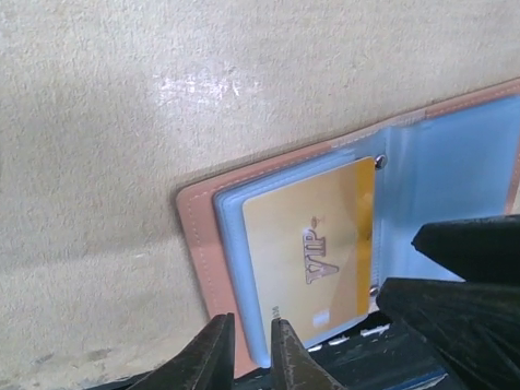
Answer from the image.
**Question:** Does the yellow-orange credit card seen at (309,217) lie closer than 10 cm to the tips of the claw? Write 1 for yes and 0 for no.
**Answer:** 1

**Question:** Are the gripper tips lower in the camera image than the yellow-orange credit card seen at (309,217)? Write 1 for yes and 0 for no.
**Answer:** 1

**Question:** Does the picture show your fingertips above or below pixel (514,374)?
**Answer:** above

